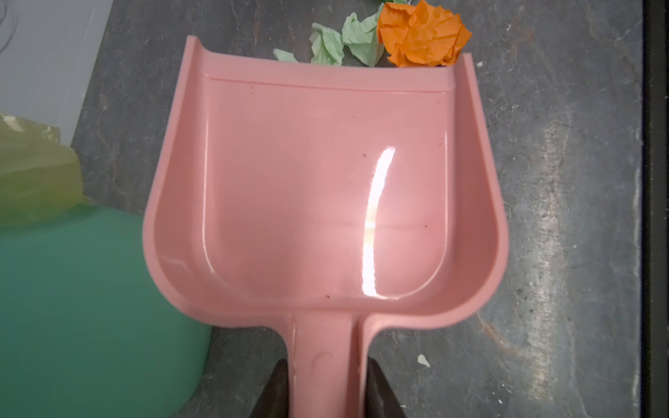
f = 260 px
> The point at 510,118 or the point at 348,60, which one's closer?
Checking the point at 348,60 against the point at 510,118, the one with less depth is the point at 510,118.
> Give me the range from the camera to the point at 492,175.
Along the camera's viewing axis, the point at 492,175 is 4.4 inches out.
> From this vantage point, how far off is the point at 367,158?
Along the camera's viewing axis, the point at 367,158 is 5.3 inches out.
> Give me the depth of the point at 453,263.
Looking through the camera, the point at 453,263 is about 4.8 inches away.
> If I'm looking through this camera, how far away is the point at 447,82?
The picture puts the point at 447,82 at a depth of 5.7 inches.
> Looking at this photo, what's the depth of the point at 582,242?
From the lens, the point at 582,242 is about 7.9 inches away.
